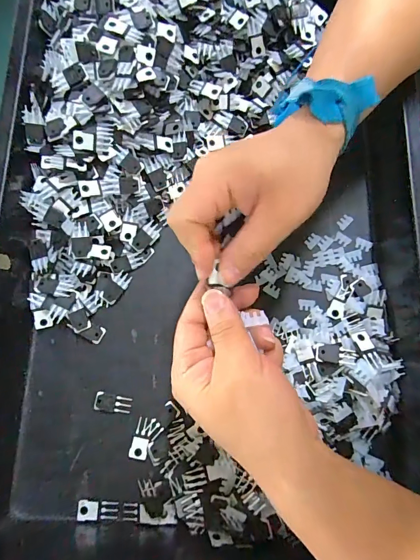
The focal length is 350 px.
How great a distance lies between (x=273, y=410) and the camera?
19.1cm

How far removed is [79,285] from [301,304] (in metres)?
0.215

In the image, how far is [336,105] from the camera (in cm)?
22.5

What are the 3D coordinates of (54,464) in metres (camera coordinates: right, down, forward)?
(-0.138, 0.163, 0.323)

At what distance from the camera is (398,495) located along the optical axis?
21.1 centimetres

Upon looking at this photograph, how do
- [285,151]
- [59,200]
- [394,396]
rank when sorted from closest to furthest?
[285,151]
[394,396]
[59,200]

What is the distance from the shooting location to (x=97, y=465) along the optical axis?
32.2cm

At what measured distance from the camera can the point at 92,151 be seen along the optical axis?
0.328m

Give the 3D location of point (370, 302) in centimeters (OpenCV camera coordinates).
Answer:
(15.0, 2.0, 32.3)

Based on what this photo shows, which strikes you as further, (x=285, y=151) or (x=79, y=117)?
(x=79, y=117)

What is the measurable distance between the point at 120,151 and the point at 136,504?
319 millimetres

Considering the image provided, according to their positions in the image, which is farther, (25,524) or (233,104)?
(233,104)

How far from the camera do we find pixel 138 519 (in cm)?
30.5

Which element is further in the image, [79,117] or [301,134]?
[79,117]

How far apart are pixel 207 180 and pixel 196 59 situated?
22.8cm

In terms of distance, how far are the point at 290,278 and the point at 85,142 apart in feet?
0.751

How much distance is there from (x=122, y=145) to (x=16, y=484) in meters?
0.320

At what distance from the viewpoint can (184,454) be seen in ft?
1.004

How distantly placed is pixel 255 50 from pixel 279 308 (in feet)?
0.879

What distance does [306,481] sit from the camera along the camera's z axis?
0.629ft

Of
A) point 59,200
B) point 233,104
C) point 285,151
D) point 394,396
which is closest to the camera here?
point 285,151

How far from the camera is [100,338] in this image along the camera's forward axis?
0.344 meters

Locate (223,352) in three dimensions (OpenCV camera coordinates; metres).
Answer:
(0.009, 0.043, 0.212)
